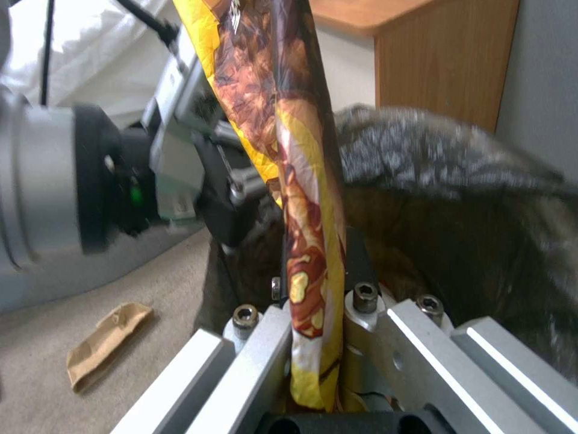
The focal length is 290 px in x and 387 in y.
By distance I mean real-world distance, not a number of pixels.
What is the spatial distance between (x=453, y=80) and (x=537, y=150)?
0.765 feet

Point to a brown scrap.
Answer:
(105, 345)

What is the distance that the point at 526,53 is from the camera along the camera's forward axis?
0.545 metres

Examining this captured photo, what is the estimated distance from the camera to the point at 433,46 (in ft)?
1.550

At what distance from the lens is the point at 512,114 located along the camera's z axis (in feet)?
1.991

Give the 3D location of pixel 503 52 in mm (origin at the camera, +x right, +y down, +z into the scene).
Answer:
(407, -236, 552)

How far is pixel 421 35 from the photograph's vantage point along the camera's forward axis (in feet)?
1.491

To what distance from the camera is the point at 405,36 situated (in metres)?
0.442

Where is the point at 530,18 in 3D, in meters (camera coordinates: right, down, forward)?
(0.433, -0.268, 0.521)

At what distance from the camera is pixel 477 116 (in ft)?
1.951

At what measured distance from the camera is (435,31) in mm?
463

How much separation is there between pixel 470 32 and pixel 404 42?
149mm

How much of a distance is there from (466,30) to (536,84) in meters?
0.183

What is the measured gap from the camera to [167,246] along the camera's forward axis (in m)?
0.867
